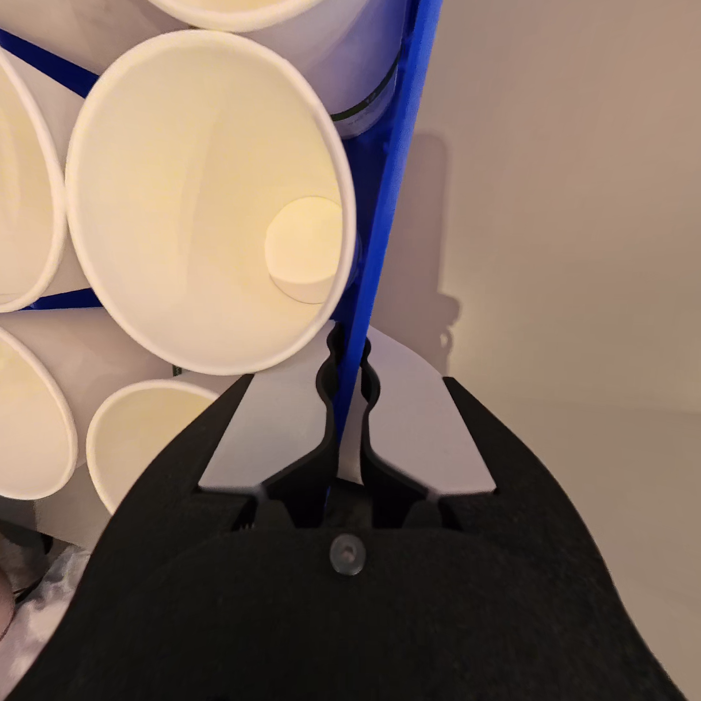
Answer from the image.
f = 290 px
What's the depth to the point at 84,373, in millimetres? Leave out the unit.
127
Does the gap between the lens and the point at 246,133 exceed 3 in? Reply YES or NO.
YES
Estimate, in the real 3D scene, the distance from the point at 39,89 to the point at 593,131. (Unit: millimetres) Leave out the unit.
228
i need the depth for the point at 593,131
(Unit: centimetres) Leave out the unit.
15.0
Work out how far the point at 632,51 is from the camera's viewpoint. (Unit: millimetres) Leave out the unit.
139
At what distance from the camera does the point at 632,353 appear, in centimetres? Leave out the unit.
17.6
